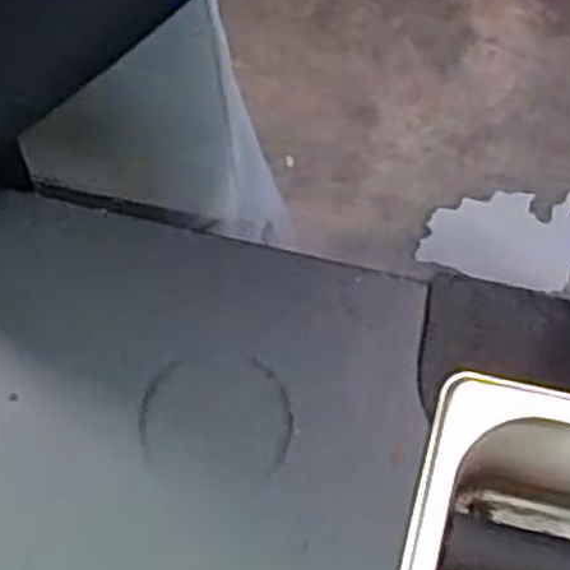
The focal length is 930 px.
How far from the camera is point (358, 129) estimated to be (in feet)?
4.750

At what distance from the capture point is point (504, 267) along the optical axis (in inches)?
53.50

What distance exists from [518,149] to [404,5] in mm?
297

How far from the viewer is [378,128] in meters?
1.445

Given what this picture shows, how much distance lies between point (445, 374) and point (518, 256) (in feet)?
3.407

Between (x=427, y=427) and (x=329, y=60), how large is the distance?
3.961ft

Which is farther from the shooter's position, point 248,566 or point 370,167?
point 370,167

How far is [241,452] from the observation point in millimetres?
370

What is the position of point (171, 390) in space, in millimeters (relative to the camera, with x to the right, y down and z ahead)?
(-46, 44, 378)

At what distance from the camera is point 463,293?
1.236ft

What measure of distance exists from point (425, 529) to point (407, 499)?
0.014 m

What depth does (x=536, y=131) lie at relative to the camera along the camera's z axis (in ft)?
4.628

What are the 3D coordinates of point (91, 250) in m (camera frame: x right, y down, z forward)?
(-0.082, -0.014, 0.399)

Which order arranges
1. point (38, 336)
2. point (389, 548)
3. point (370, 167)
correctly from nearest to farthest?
point (389, 548), point (38, 336), point (370, 167)

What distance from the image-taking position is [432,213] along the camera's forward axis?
1384mm

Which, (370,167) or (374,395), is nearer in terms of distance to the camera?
(374,395)

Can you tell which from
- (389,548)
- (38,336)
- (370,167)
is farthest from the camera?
(370,167)

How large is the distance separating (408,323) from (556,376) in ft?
0.206

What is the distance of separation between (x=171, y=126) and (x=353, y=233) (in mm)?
710

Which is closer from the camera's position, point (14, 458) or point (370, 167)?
point (14, 458)

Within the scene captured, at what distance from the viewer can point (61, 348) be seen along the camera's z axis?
1.276ft

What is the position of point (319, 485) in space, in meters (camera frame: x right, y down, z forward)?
(0.014, 0.080, 0.363)

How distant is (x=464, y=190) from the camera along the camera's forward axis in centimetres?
139.6
